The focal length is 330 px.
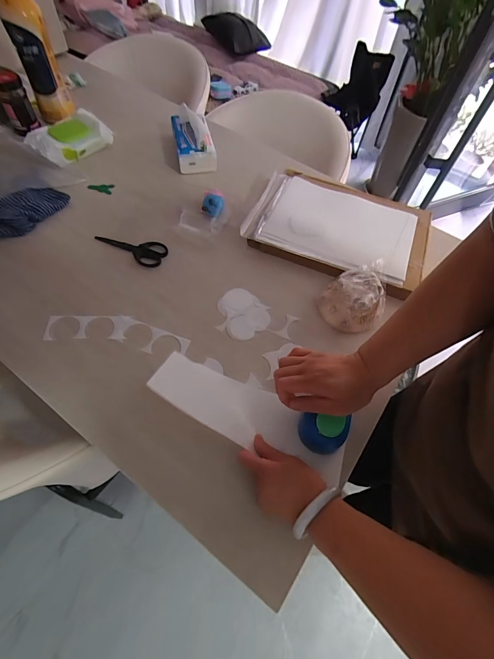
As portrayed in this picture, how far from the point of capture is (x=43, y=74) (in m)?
0.812

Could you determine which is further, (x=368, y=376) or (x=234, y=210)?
(x=234, y=210)

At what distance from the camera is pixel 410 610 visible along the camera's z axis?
0.286 meters

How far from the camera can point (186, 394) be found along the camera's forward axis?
18.25 inches

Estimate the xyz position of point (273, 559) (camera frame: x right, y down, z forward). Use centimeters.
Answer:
(3.4, 28.6, 41.3)

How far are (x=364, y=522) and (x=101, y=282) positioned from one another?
1.842ft

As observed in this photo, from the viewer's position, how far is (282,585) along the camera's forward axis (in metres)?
0.403

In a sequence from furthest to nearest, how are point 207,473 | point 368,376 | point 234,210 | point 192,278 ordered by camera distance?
point 234,210 → point 192,278 → point 207,473 → point 368,376

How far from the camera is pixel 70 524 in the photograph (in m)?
1.029

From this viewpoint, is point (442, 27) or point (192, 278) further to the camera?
point (442, 27)

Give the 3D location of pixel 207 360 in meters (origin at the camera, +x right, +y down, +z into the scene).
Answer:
(-0.065, 0.051, 0.549)

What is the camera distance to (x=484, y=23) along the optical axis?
1037 mm

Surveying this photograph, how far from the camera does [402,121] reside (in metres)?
1.505

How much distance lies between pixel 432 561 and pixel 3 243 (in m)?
0.832

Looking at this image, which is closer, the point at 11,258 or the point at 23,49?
the point at 11,258

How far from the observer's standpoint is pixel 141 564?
101.5cm

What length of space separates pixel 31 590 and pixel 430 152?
6.632ft

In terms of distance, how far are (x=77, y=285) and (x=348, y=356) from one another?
49.2cm

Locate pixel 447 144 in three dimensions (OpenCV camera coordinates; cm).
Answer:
(119.7, -110.2, 198.4)

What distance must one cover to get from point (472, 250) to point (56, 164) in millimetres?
859

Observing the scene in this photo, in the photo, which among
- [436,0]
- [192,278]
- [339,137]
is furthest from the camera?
[436,0]

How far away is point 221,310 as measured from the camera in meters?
0.600

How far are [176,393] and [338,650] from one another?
3.178 feet
